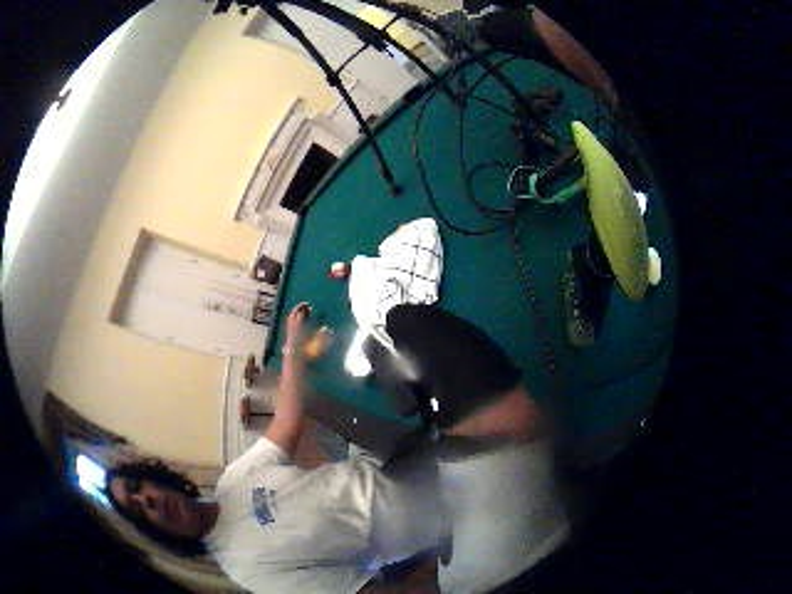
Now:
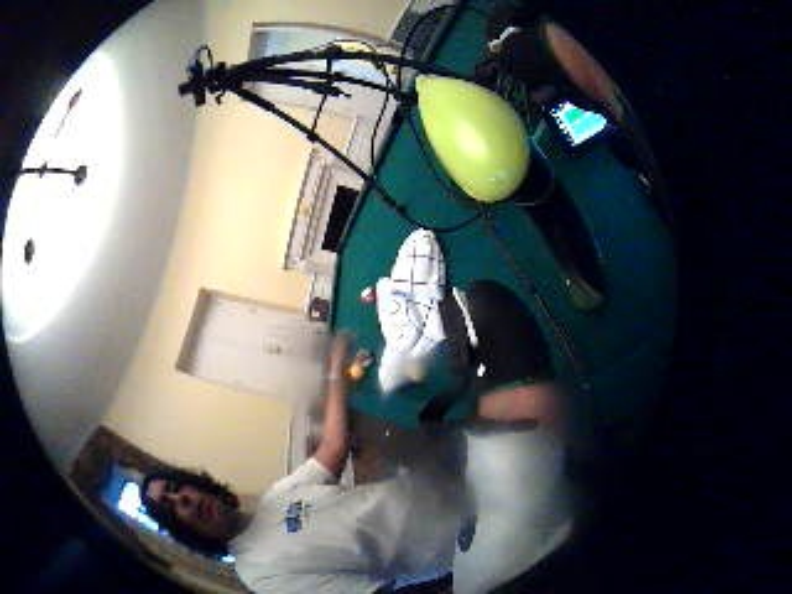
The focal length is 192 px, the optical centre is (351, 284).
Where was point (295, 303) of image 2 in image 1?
[241, 258]
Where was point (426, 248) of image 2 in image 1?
[432, 241]
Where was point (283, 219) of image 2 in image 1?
[245, 165]
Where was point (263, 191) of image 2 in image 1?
[232, 130]
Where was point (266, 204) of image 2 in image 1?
[231, 144]
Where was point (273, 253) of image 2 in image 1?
[227, 201]
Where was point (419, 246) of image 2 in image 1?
[424, 237]
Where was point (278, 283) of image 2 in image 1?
[226, 234]
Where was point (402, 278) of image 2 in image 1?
[401, 267]
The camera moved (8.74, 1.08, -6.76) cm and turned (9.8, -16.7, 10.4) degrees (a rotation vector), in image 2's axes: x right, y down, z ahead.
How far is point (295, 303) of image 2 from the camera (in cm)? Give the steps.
Same point in image 1: (241, 258)
Lens distortion: too large to triangulate
Depth by eye ~ 299.9 cm
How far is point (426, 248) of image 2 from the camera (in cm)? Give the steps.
Same point in image 1: (432, 241)
Lens distortion: small
With the camera's turn undone = (432, 241) rotated by (-9.8, 16.7, -10.4) degrees = (497, 249)
Parallax in x = 497 - 426 = 71 px
Pixels from centre = 497 - 351 = 146 px
Depth = (focal length * move right - pixels from centre * move ahead) / parallax = (192 * 8.74 - 146 * (-6.76)) / 71 = (1678.08 - (-986.96)) / 71 = 2665.04 / 71 = 37.5 cm
